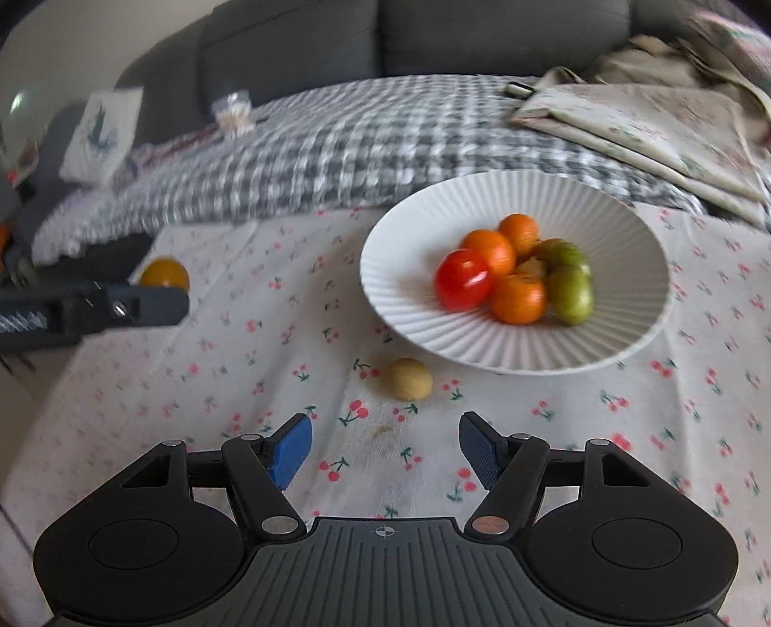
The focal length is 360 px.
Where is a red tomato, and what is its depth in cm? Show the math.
Position in the image: (464, 281)
Edges: (449, 254), (475, 307)
Apparent size = √((475 - 449)² + (307 - 254)²) = 59 px
Actual size ≈ 3.5 cm
Distance from the camera = focal length · actual size / apparent size = 360 · 3.5 / 59 = 21.4 cm
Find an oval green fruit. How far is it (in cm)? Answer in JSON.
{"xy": [571, 297], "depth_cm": 18.5}
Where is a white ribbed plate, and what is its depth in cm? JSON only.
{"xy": [405, 247], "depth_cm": 26.6}
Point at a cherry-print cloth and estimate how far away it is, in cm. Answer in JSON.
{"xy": [282, 333], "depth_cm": 27.1}
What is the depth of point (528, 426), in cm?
18.3
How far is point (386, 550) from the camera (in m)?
0.051
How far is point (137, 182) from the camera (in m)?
0.626
